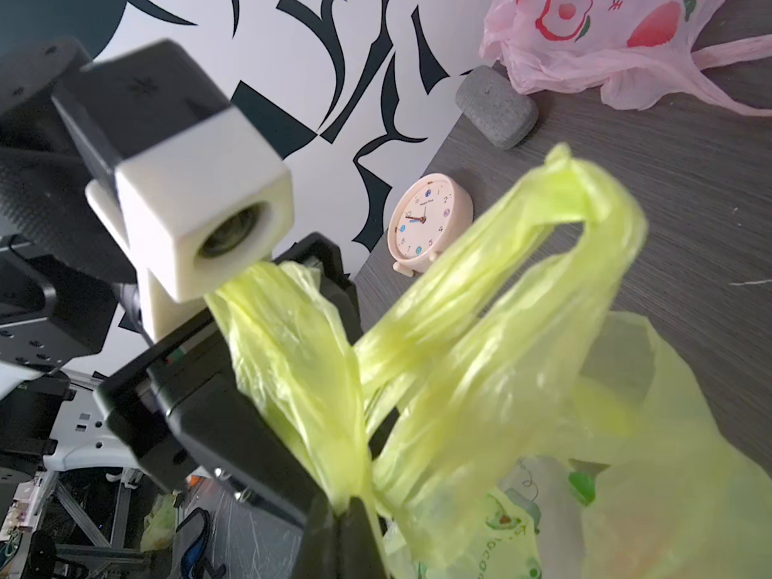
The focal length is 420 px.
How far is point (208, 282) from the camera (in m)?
0.10
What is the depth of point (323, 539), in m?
0.08
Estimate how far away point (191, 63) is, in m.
0.10
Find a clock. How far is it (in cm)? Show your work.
Position in the image: (434, 210)
Edge pixels: (391, 254), (460, 186)
Apparent span = sqrt((460 - 391)^2 + (254 - 186)^2) = 97 px
Physical span ≈ 12.6 cm
Distance from the camera = focal length * physical span / apparent span = 420 * 12.6 / 97 = 54.6 cm
